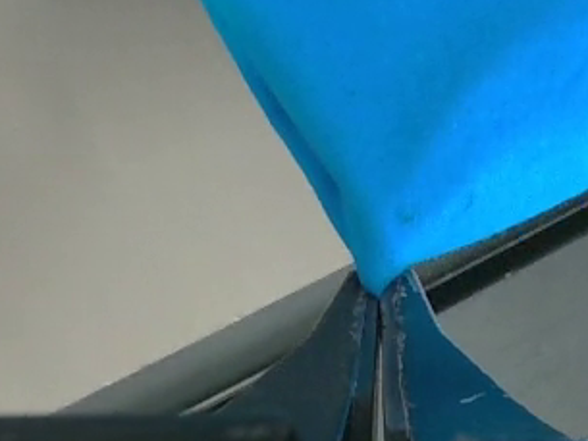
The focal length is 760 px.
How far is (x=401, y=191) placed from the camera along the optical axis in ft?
0.425

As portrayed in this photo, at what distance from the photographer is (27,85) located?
9.53 inches

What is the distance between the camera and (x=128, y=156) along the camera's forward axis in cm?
26.0

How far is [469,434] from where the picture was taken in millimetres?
34

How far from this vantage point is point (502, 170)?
0.441 ft

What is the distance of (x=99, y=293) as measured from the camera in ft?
0.906

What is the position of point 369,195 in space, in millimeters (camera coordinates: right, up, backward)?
(13, 4, -130)

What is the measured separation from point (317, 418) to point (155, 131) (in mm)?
194

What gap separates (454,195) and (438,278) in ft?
0.651

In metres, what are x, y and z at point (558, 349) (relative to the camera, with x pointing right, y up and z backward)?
(0.125, -0.061, -0.348)

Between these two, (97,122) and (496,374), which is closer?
(97,122)

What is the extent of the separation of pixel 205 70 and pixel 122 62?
0.088 feet

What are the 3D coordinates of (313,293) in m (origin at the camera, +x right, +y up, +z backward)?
(0.008, -0.029, -0.305)

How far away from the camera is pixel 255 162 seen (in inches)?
10.77

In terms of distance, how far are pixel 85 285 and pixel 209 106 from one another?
0.077m

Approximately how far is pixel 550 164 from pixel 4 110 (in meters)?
0.175

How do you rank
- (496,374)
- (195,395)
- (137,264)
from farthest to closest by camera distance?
(496,374) > (195,395) > (137,264)

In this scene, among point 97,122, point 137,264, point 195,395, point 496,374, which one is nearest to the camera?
point 97,122

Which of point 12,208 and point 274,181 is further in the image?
point 274,181

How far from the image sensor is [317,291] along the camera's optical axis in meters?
0.305

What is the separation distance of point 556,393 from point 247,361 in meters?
0.156

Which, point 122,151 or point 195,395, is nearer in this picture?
point 122,151

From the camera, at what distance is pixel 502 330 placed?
1.096ft
